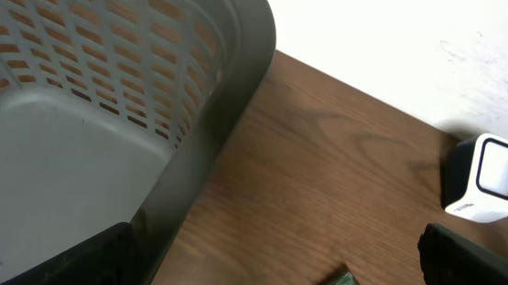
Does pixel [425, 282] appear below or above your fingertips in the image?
below
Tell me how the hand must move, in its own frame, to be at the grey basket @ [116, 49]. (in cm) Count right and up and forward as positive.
(-13.2, 2.9, 18.4)
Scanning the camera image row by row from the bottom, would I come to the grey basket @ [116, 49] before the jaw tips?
no
